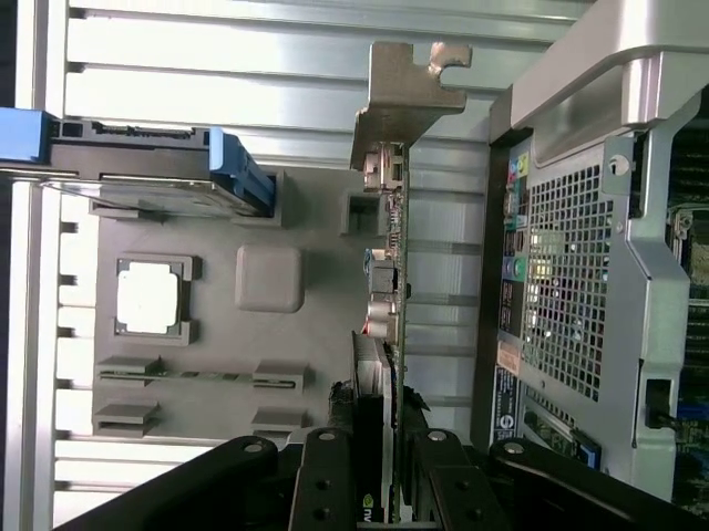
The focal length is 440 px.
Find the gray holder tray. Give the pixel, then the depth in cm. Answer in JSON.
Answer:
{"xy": [310, 365], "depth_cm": 33.2}

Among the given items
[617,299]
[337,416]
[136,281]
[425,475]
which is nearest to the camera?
[425,475]

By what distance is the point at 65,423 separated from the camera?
33.4 cm

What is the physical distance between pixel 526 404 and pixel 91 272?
1.103 feet

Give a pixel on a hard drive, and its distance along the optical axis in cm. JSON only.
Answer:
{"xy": [144, 167], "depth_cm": 17.4}

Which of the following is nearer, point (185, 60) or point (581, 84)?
point (581, 84)

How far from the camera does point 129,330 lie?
311 millimetres

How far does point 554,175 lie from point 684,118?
72 mm

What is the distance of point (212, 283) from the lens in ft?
1.068

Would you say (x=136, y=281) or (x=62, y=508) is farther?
(x=62, y=508)

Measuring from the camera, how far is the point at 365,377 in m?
0.137

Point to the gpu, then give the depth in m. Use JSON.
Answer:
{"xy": [390, 322], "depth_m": 0.146}

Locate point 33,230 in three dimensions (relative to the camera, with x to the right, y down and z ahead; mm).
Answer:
(-242, -30, 327)

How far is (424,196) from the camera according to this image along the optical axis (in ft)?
1.098

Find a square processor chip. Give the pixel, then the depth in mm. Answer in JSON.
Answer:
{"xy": [146, 301], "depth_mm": 309}

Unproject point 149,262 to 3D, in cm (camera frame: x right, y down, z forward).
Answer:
(-14.7, -0.6, 31.3)

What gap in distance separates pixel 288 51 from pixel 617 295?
0.918 feet

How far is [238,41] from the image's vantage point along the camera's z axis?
0.328m

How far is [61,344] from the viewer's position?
0.331 m

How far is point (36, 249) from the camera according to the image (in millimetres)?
328

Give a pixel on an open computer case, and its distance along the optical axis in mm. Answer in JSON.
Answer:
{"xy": [575, 277], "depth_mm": 223}

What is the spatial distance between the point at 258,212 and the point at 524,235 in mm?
173
